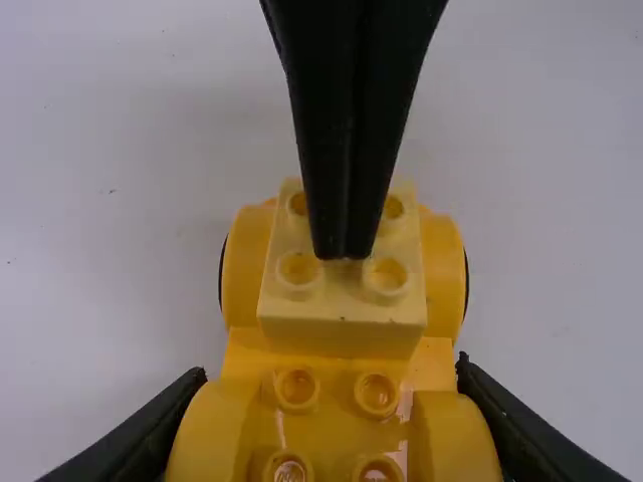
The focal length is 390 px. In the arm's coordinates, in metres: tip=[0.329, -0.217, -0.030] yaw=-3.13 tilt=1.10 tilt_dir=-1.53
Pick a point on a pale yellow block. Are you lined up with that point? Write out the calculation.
Pale yellow block: pixel (342, 331)
Going straight down, the gripper lands at: (332, 387)
Error right in the image ≈ 0.003 m
Error up in the image ≈ 0.002 m
Image right, in the arm's axes = (cos(yaw), sin(yaw)) = (cos(-3.13), sin(-3.13)) = (-1.000, -0.012)
Image up, in the arm's axes = (-sin(yaw), cos(yaw)) = (0.012, -1.000)
Move = error right × image right + error up × image up = 0.003 × (-1.000, -0.012) + 0.002 × (0.012, -1.000) = (-0.003, -0.002) m
Goal = tip + move = (0.329, -0.217) + (-0.003, -0.002) = (0.326, -0.219) m
Length of the move = √((-0.003)² + (-0.002)²) = 0.004 m
Lined up (within 0.02 m)? 0.004 < 0.02, so yes
